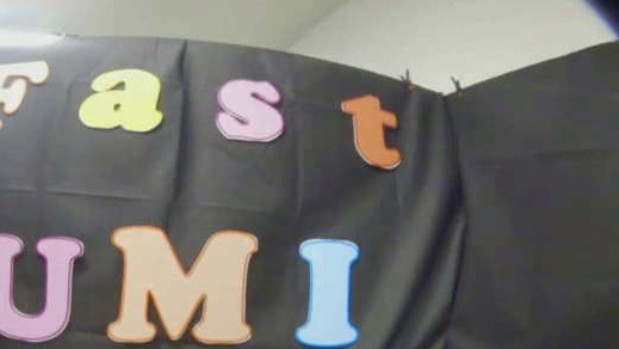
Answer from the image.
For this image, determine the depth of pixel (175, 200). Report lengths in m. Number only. 0.948
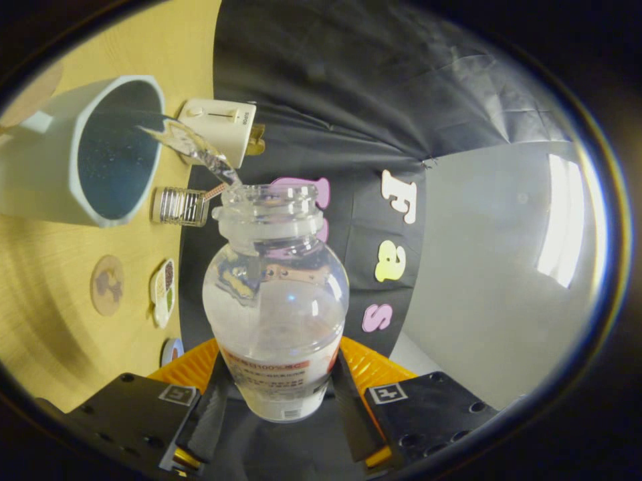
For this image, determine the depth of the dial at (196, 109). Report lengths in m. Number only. 0.297
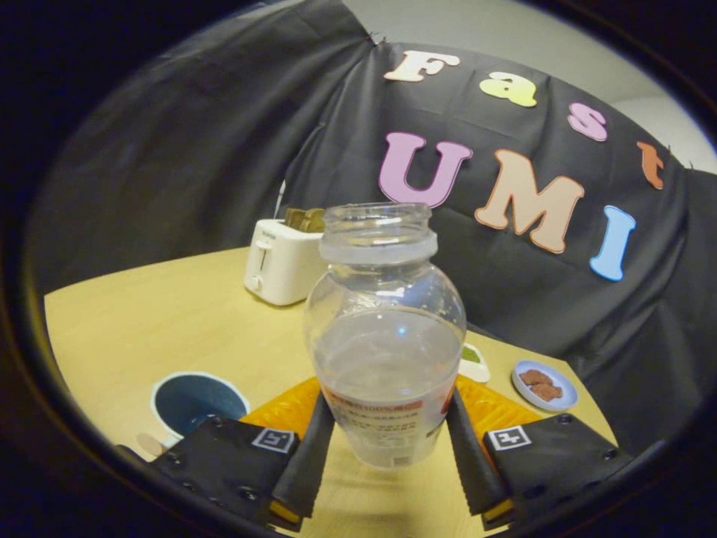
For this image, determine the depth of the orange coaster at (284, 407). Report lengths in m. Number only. 0.097
